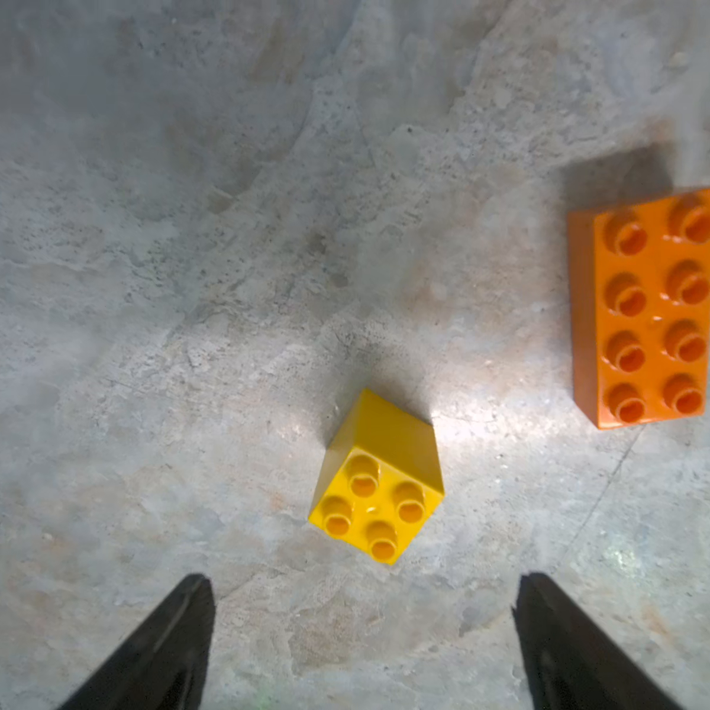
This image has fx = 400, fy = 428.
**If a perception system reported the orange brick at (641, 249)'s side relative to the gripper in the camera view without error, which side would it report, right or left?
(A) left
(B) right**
(B)

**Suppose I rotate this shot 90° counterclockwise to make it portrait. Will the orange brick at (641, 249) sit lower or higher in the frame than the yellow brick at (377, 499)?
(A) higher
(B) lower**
(A)

